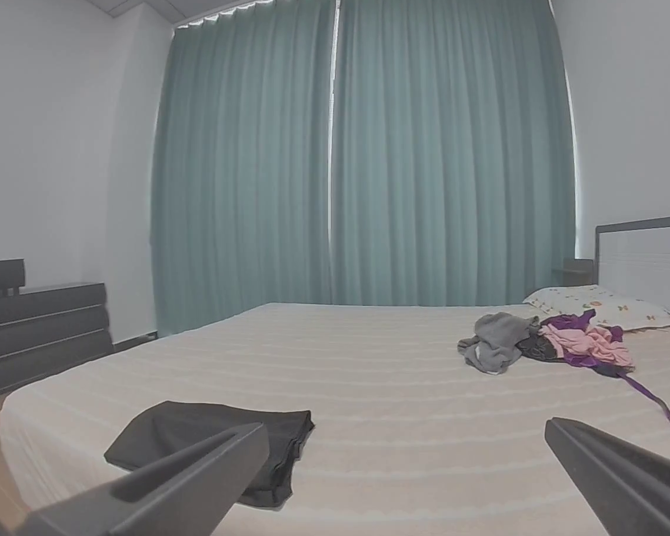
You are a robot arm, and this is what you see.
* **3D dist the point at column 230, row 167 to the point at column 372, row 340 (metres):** 1.87
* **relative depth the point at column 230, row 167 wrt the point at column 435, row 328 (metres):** 1.15
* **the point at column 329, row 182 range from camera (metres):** 2.07
